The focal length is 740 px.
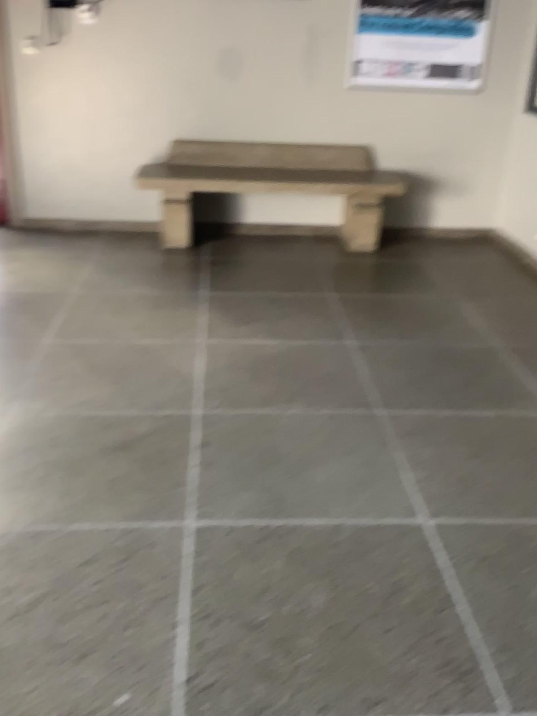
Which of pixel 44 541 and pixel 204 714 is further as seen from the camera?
pixel 44 541

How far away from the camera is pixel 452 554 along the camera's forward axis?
2042 millimetres

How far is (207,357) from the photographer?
319 centimetres

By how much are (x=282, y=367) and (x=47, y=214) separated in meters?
2.61

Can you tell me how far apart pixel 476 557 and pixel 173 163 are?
3417mm

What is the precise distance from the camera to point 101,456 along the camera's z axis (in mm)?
2435

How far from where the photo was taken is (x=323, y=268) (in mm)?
4491

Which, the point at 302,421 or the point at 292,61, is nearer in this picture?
the point at 302,421

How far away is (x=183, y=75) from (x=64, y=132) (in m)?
0.86

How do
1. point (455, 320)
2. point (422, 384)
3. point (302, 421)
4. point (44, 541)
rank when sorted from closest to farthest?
point (44, 541), point (302, 421), point (422, 384), point (455, 320)

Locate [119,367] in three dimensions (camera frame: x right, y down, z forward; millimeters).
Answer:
(-620, 40, 3063)

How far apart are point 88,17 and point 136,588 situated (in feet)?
12.7

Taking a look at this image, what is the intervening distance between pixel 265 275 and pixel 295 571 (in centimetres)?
258

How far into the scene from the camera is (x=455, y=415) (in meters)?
2.81

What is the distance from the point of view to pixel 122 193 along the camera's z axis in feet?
16.1

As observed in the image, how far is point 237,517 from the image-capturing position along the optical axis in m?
2.16

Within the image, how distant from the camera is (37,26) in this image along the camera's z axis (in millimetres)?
4646

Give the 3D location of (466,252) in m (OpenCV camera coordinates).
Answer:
(1.33, -0.71, 4.98)

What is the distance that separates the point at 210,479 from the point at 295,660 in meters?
0.76

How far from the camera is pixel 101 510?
85.3 inches

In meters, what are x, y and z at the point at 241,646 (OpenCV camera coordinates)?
(-0.06, 0.67, 1.71)

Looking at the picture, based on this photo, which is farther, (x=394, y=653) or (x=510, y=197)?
(x=510, y=197)

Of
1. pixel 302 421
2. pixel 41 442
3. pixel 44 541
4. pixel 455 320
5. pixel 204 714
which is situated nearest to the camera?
pixel 204 714
